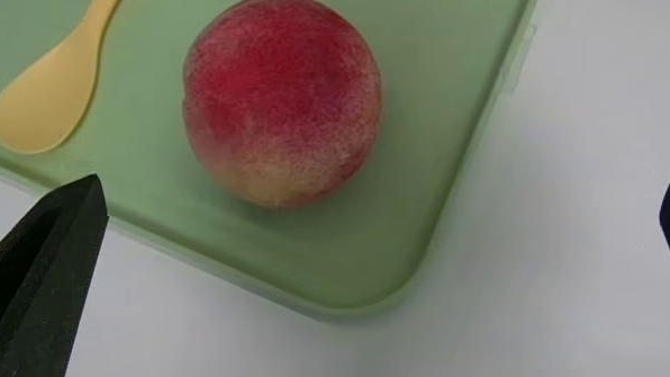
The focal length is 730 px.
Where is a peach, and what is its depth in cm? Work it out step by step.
Pixel: (280, 69)
Opposite edges: (183, 101), (381, 101)
Apparent span = 381 - 183 = 198 px
Physical span: about 6.8 cm
Distance from the camera = focal length * physical span / apparent span = 730 * 6.8 / 198 = 25.1 cm
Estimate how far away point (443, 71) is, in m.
0.30
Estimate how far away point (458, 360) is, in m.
0.28
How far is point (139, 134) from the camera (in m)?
0.32
